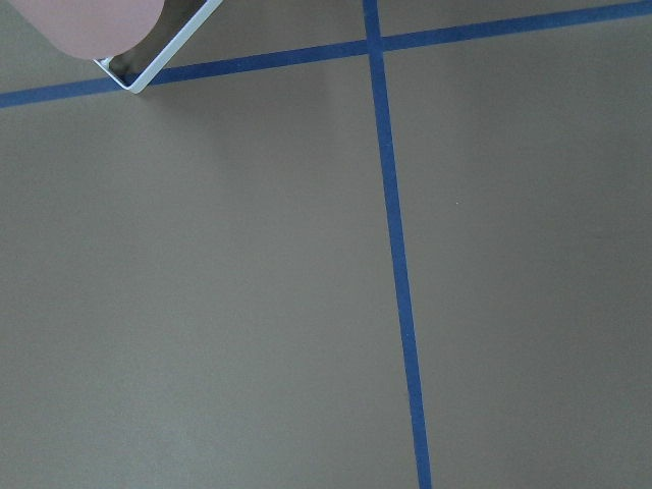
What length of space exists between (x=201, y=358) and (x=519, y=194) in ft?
0.86

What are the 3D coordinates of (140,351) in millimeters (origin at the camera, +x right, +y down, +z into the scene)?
(-141, 79, 360)

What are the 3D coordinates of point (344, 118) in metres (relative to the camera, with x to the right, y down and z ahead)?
(0.013, -0.091, 0.336)

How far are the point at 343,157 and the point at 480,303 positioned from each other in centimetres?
14.5

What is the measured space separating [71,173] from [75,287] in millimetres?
85

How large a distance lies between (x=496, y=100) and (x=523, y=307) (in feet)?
0.49

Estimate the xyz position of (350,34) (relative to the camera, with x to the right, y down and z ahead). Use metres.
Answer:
(0.017, -0.148, 0.329)

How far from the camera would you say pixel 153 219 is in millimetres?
348

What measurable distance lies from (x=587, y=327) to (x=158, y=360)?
0.32 metres

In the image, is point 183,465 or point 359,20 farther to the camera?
point 183,465

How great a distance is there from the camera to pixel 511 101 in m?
0.33

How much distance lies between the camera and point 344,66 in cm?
33.2

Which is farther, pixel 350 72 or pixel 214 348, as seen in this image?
pixel 214 348

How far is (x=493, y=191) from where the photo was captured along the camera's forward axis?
33.8 centimetres

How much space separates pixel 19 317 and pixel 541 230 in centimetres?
39.4

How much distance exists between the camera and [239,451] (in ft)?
1.20

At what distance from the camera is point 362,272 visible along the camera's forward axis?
34.7 centimetres

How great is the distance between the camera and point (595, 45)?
32.4cm

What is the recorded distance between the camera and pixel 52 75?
0.34 metres

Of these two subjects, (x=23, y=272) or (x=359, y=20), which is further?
(x=23, y=272)

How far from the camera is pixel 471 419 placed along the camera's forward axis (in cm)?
35.7
